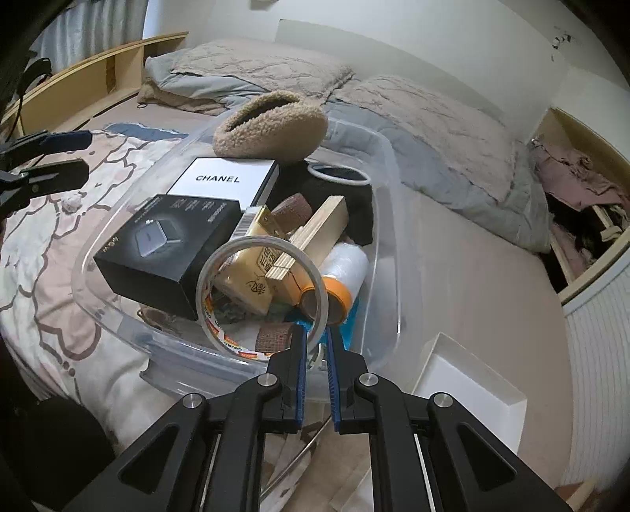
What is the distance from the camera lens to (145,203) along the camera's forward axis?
190 millimetres

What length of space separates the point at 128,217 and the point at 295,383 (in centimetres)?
21.2

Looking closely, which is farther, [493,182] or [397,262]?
[493,182]

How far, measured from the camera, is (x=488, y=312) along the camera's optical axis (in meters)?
0.461

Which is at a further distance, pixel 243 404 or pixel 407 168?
pixel 407 168

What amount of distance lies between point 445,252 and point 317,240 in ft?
1.488

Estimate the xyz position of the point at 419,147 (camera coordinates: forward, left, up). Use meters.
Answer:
(0.663, -0.330, 0.402)

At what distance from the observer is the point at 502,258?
0.594 m

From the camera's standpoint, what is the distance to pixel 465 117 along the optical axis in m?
0.632

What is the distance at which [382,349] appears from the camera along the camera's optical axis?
0.147 m

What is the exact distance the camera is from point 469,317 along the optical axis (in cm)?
44.2

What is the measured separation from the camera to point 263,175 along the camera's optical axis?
239 mm

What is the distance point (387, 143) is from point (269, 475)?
0.462 meters

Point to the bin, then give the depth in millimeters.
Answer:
(388, 221), 222 millimeters

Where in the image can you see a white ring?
(340, 173)

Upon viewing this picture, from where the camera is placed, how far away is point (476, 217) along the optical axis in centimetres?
65.1

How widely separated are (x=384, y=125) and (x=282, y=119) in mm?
572

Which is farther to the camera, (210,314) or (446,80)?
(446,80)

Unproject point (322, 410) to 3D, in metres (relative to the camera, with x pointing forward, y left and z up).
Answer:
(0.275, -0.007, -0.178)
